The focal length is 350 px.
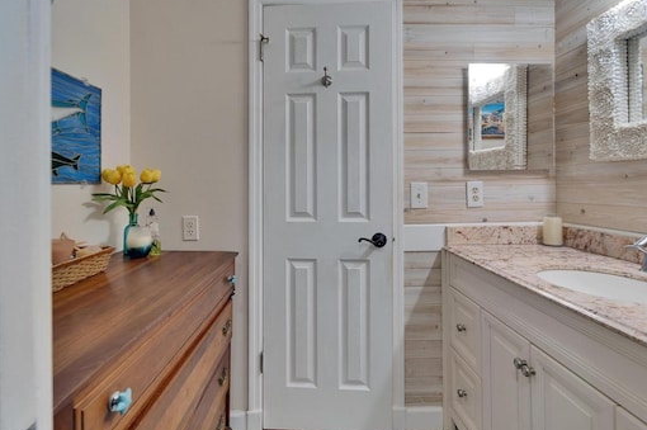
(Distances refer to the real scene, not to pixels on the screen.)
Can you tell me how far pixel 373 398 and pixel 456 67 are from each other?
1.71 m

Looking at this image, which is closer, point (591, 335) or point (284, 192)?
point (591, 335)

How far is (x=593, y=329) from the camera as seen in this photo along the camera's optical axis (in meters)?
0.87

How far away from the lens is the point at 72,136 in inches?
50.9

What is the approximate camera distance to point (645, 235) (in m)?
1.34

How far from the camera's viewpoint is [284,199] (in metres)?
1.73

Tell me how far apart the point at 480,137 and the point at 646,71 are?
645 millimetres

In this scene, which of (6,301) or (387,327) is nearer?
(6,301)

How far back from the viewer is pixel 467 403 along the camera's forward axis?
156 cm

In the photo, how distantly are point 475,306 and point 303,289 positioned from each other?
78cm

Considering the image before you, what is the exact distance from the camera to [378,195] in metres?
1.72

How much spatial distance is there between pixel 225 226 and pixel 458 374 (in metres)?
1.31

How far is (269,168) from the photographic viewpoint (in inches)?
67.7

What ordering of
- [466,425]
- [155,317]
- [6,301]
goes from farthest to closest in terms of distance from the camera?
[466,425]
[155,317]
[6,301]

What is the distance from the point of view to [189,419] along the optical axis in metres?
1.05

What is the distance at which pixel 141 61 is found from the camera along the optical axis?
1688 mm

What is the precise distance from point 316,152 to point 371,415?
1.32 meters

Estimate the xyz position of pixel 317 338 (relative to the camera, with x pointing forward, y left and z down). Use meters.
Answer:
(1.75, 0.03, 0.61)

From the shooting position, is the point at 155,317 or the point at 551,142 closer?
the point at 155,317

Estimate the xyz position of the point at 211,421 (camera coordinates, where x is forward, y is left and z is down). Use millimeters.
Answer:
(1255, 395, 725)

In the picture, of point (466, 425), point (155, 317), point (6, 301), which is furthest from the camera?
point (466, 425)

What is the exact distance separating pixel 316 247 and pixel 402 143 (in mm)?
678

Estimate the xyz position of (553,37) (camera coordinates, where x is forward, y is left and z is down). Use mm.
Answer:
(1737, -1179, -912)
